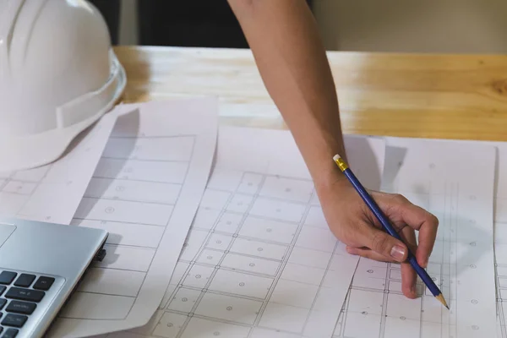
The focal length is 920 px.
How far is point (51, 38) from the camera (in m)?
0.96
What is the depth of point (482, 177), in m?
0.92
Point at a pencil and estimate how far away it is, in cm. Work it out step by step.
Pixel: (389, 227)
Opposite edges: (336, 155), (448, 308)
Apparent span = √((448 - 336)² + (308 - 155)²) = 190 px
Real span ≈ 17.0 cm
Depth = focal length × real span / apparent span = 920 × 17.0 / 190 = 82.3 cm
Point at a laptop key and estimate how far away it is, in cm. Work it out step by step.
Pixel: (24, 294)
Opposite edges: (6, 293), (43, 296)
Apparent span = √((43 - 6)² + (296 - 293)²) = 37 px
Real span ≈ 3.1 cm
Depth = focal length × real span / apparent span = 920 × 3.1 / 37 = 77.1 cm
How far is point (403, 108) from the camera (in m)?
1.06
